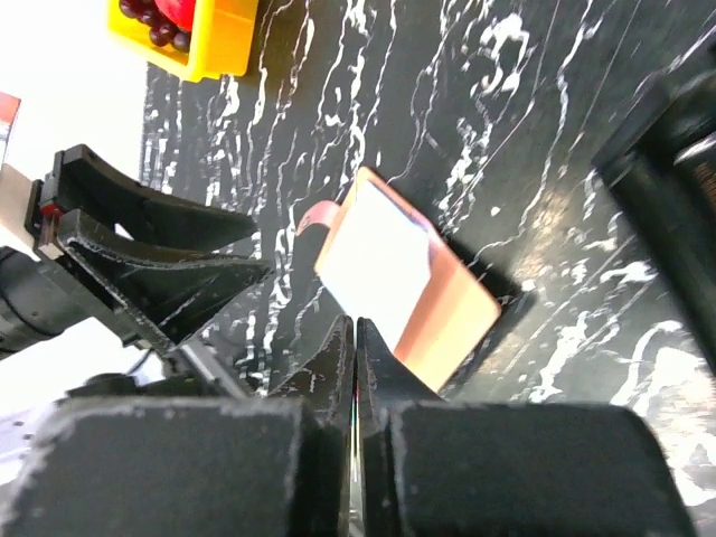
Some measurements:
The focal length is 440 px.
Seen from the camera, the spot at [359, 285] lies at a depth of 34 cm.
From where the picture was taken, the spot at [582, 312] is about 24 cm away.
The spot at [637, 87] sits 21 cm from the camera.
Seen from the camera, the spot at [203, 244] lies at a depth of 32 cm.
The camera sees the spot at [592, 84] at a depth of 22 cm.
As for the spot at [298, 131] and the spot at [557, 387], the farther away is the spot at [298, 131].
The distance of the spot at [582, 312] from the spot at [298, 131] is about 27 cm.
